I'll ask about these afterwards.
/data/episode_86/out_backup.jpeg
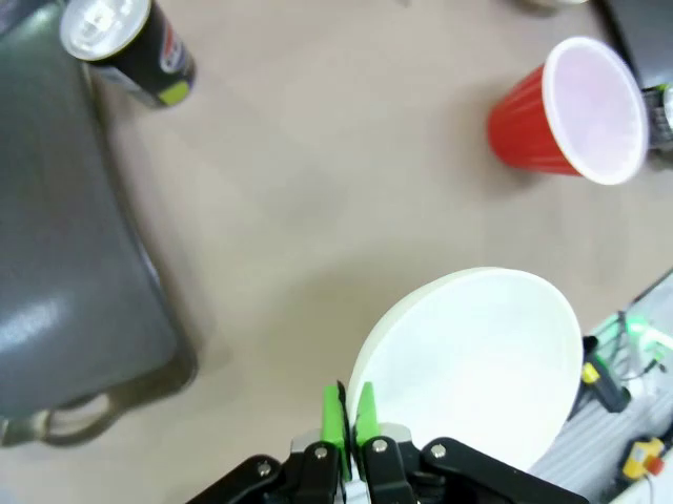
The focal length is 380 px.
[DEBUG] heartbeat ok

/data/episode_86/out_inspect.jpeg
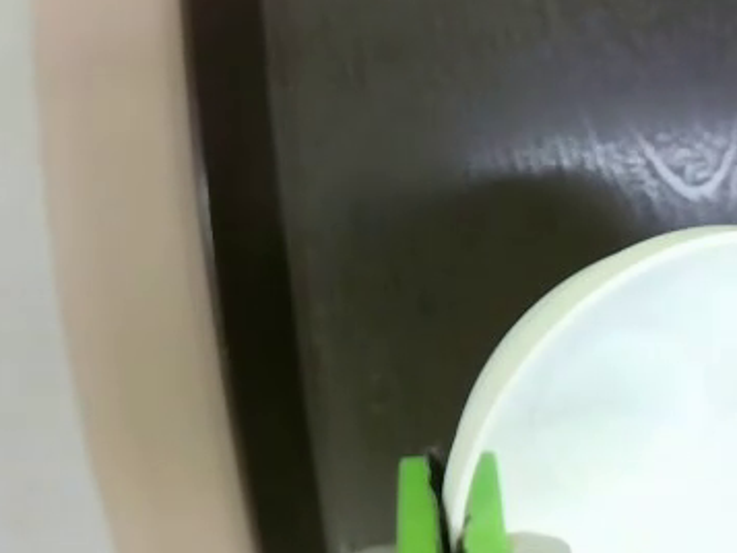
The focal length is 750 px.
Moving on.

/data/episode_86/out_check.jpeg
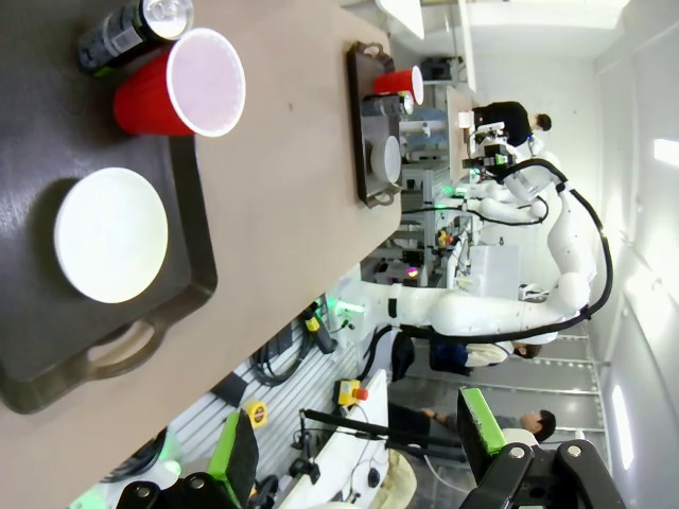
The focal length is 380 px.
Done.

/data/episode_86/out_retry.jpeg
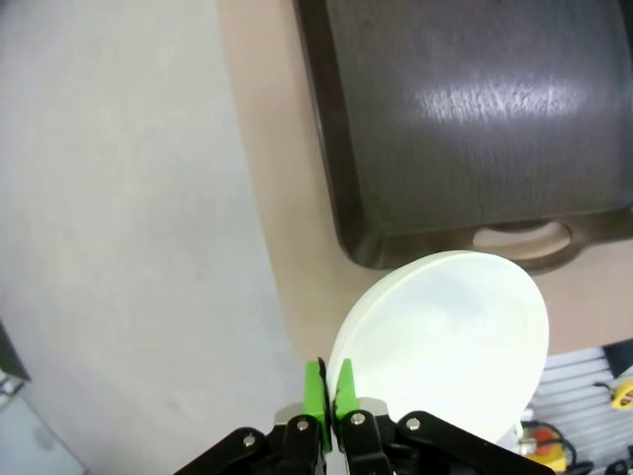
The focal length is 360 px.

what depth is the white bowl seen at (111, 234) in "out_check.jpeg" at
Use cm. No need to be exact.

30 cm

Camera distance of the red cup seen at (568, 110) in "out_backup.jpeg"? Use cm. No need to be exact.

20 cm

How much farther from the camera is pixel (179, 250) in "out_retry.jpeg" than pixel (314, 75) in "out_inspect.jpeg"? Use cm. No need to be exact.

62 cm

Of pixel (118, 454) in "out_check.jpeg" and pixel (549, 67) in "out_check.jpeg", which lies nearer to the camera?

pixel (118, 454) in "out_check.jpeg"

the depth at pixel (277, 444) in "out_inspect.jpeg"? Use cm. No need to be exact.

25 cm

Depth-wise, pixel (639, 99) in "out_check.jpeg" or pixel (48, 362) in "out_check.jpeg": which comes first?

pixel (48, 362) in "out_check.jpeg"

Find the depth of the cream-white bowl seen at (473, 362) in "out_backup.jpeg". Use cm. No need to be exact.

17 cm

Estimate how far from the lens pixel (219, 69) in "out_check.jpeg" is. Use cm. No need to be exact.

34 cm

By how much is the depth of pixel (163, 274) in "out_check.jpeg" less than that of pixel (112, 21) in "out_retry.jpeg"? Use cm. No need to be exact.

19 cm

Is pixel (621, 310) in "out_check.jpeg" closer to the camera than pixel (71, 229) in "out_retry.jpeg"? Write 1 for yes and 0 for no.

0

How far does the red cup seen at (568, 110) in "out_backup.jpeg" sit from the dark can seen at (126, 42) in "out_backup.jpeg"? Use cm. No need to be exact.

26 cm

